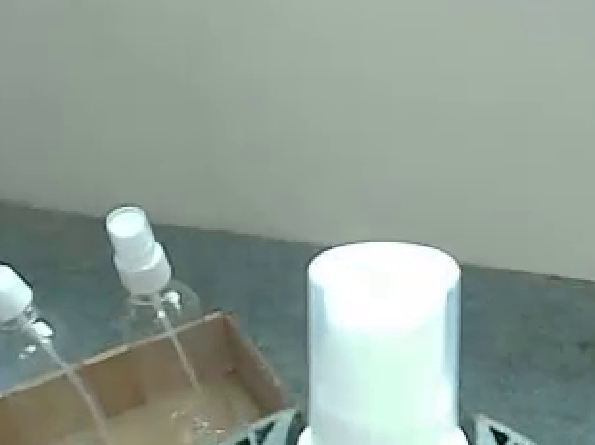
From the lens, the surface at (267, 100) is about 573 mm away.
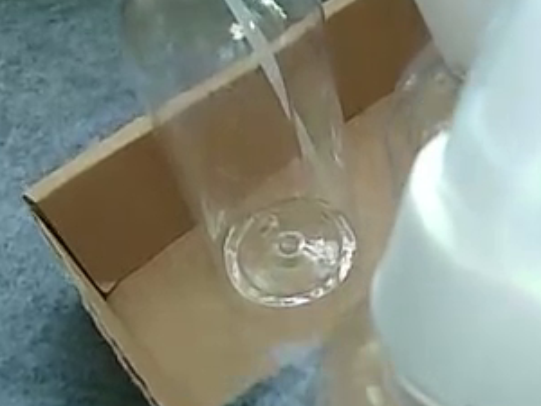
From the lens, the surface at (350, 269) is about 222 mm away.
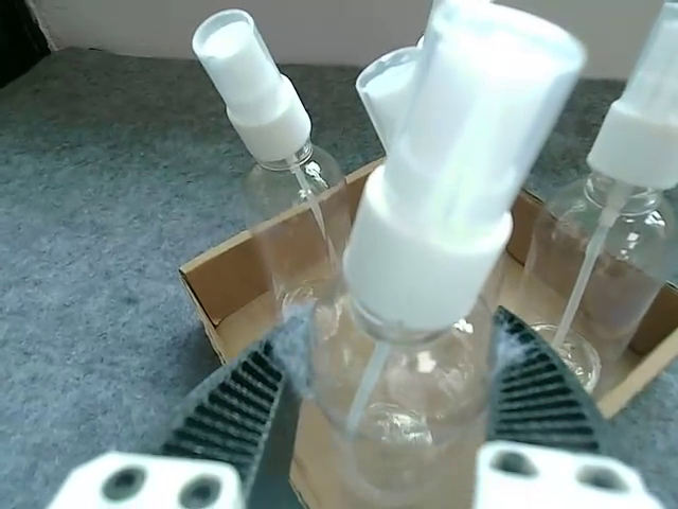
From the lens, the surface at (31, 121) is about 395 mm away.
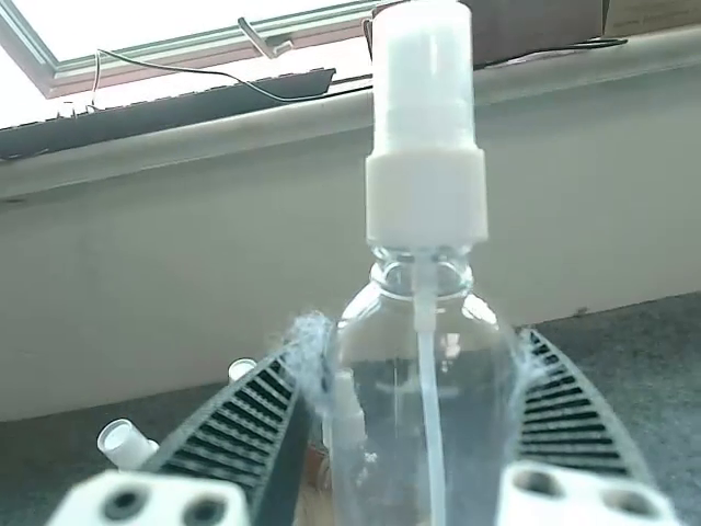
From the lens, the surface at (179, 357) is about 503 mm away.
